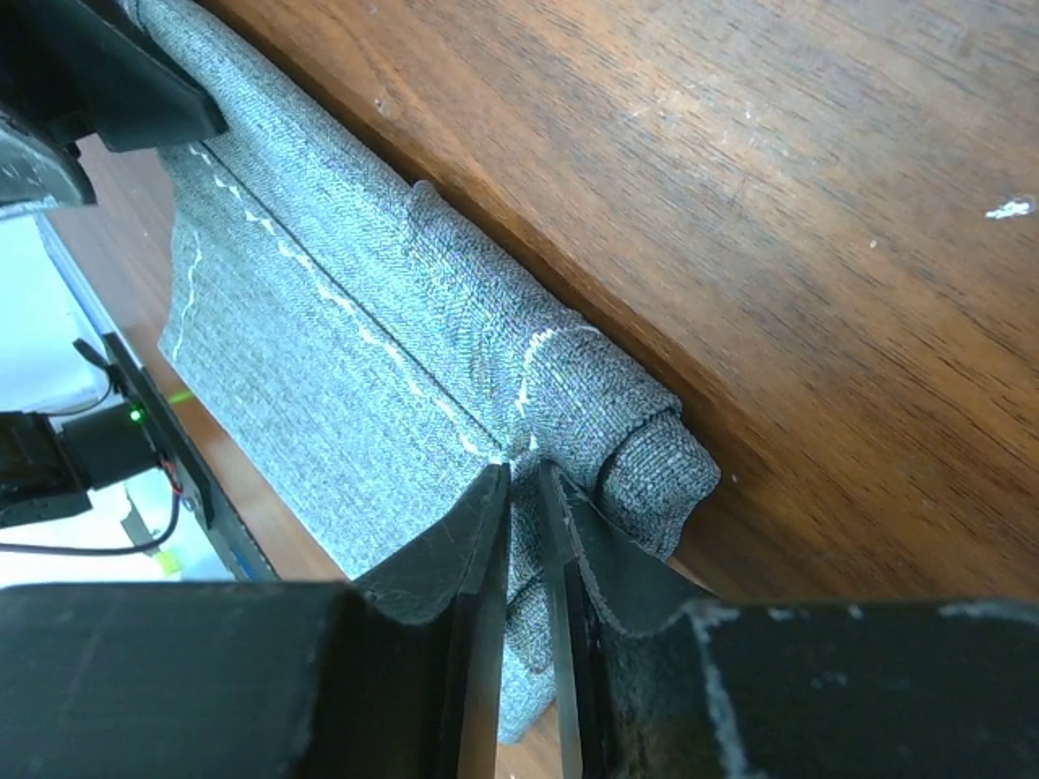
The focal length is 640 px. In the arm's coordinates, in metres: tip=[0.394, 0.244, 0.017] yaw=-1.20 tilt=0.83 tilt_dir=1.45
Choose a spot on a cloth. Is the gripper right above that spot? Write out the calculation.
Cloth: pixel (369, 348)
Spot straight below the gripper: (526, 476)
Error right in the image ≈ -0.073 m
Error up in the image ≈ 0.007 m
Image right, in the arm's axes = (cos(yaw), sin(yaw)) = (cos(-1.20), sin(-1.20)) = (0.362, -0.932)
Image up, in the arm's axes = (-sin(yaw), cos(yaw)) = (0.932, 0.362)
Move = error right * image right + error up * image up = -0.073 * (0.362, -0.932) + 0.007 * (0.932, 0.362) = (-0.020, 0.071) m
Goal = tip + move = (0.394, 0.244) + (-0.020, 0.071) = (0.374, 0.315) m
Distance to move = sqrt((-0.020)^2 + 0.071^2) = 0.074 m
Lined up (within 0.02 m)? 0.074 >= 0.02, so no
